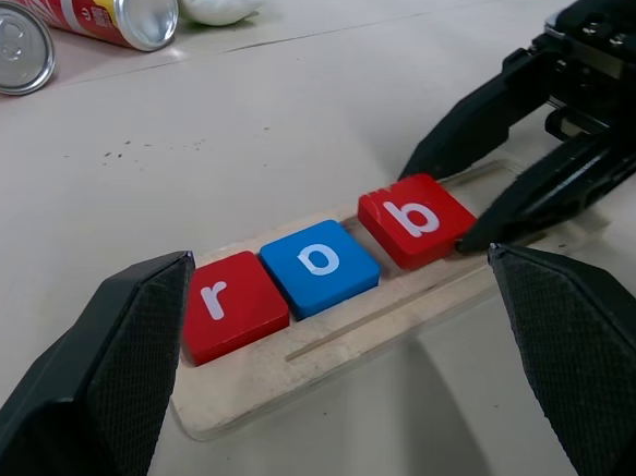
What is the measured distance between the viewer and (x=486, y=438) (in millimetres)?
115

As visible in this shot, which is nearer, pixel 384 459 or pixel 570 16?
pixel 384 459

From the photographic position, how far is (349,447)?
0.113 meters

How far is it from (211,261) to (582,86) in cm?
15.2

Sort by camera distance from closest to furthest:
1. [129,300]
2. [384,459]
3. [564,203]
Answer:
[129,300], [384,459], [564,203]

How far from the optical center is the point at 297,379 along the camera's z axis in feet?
0.399

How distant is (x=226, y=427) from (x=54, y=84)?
0.816 ft

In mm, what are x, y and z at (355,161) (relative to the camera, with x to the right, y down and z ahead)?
(17, -36, 204)

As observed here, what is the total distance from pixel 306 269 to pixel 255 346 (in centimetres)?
3.0

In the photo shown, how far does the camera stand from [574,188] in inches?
5.51

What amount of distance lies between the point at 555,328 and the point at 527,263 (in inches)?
0.59

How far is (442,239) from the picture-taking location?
146 mm

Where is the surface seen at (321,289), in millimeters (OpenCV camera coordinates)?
(1, 16, 137)

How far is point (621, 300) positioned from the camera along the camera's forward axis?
69mm

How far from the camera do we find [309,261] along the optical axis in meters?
0.144

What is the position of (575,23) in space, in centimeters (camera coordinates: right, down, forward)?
(8.8, -7.3, 14.7)

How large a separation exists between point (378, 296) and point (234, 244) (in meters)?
0.056

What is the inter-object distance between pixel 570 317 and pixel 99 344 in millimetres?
76

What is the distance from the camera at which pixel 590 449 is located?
69mm

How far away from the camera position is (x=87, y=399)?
0.056m

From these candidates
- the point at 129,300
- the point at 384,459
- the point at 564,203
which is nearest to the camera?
the point at 129,300

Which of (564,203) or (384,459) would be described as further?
(564,203)

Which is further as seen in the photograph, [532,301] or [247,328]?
[247,328]
